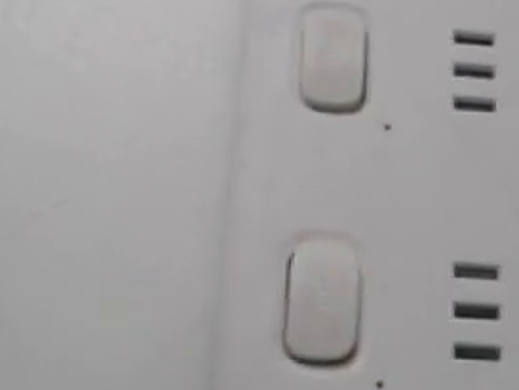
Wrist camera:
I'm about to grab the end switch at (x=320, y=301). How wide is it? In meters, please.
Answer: Looks like 0.012 meters.
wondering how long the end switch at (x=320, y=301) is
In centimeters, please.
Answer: I'd say 1.9 centimeters.
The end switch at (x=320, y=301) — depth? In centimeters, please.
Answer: The camera is 14.6 centimeters from the end switch at (x=320, y=301).
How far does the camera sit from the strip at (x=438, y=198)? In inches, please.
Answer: Approximately 6.1 inches.
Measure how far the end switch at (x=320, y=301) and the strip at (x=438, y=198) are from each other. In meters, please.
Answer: I'd say 0.026 meters.
